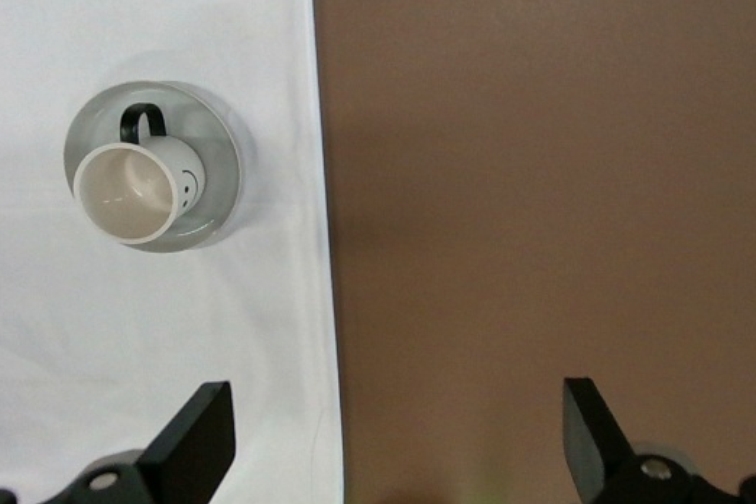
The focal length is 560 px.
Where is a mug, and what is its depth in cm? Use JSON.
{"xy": [135, 187], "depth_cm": 58.9}
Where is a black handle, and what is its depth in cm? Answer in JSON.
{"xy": [138, 110], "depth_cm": 53.4}
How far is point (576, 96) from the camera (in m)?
0.582
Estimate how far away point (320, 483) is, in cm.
68.5
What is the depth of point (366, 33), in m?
0.568
